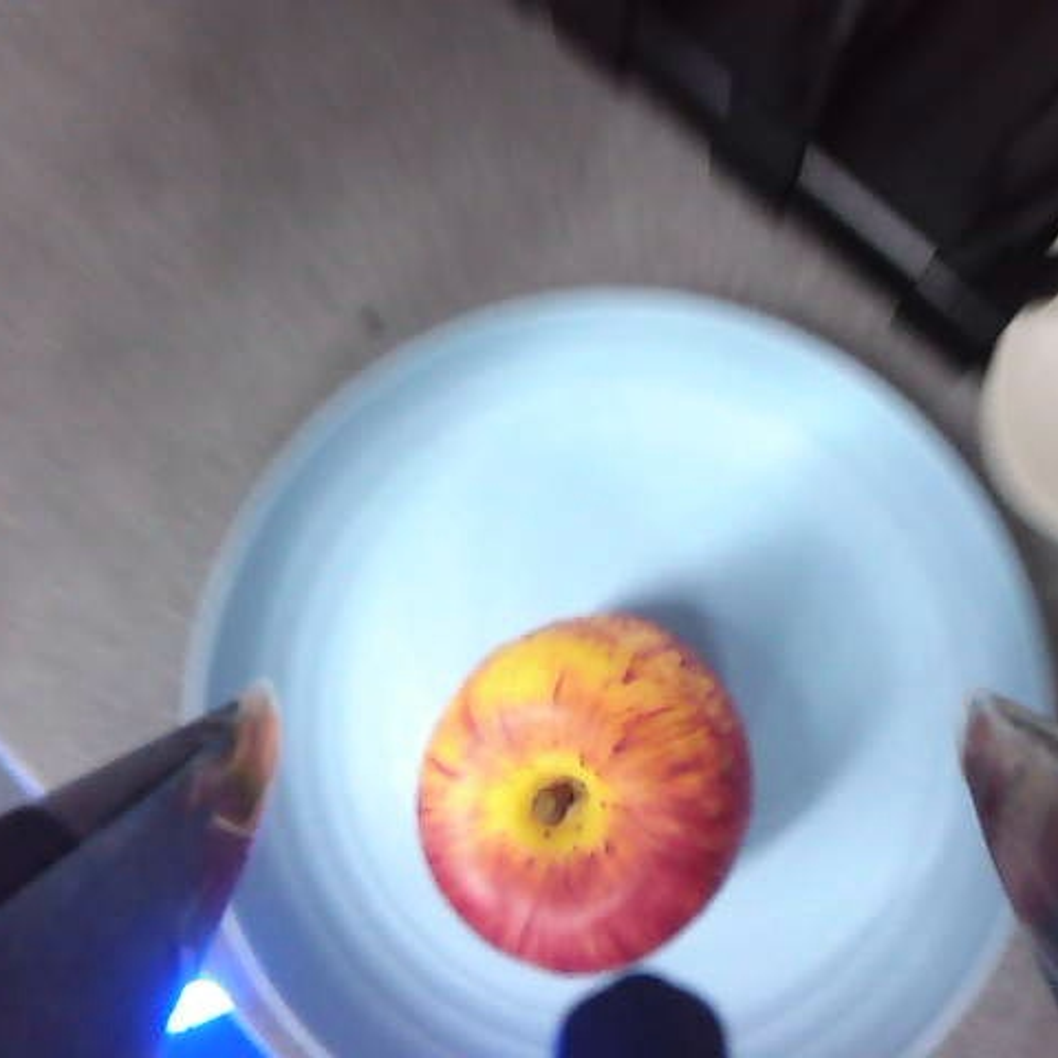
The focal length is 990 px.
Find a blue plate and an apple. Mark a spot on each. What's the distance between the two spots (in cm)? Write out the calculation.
Blue plate: pixel (668, 457), depth ≈ 25.2 cm
Apple: pixel (587, 765), depth ≈ 17.7 cm
Offset in the image plane ≈ 6.3 cm
Depth offset = 25.2 − 17.7 = 7.5 cm
Straight-line distance = √(offset in the image plane² + depth offset²) = √(6.3² + 7.5²) = 9.8 cm
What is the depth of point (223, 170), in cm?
27.4
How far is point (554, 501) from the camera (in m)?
0.254
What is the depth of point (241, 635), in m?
0.240
